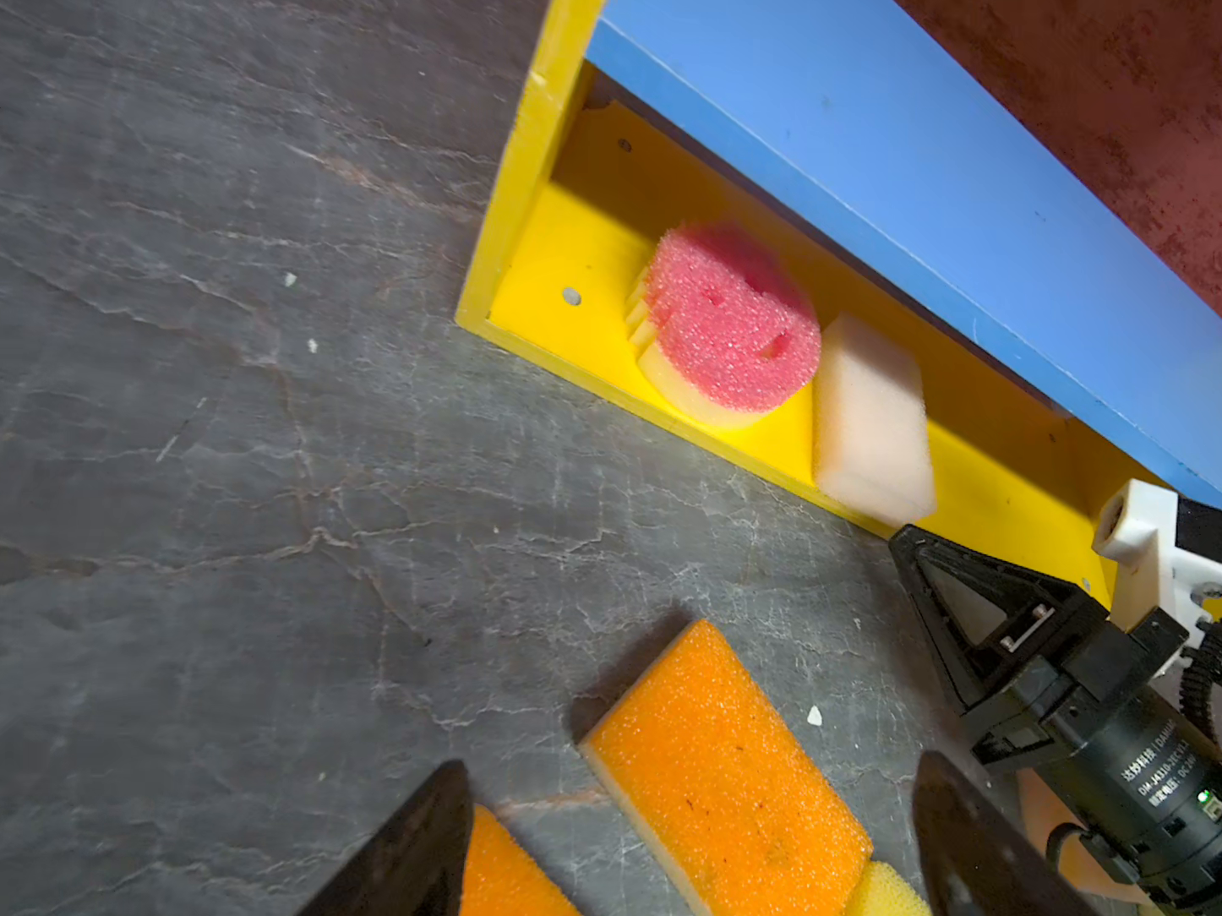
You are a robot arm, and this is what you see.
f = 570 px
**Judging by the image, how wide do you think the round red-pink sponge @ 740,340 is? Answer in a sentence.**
I'd put it at 96 mm.

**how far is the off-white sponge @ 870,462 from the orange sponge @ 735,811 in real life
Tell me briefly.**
Around 176 mm.

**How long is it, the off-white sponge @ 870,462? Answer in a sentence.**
My estimate is 118 mm.

